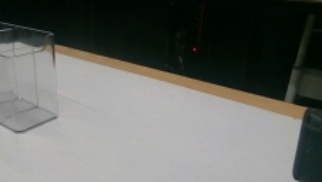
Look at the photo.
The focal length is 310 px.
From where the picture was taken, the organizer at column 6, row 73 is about 11.5 inches away.
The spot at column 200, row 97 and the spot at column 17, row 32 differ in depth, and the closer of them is the spot at column 17, row 32.
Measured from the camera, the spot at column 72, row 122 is 13.8 inches away.
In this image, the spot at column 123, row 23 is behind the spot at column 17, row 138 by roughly 54.6 inches.
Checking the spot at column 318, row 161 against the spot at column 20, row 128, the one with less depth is the spot at column 318, row 161.
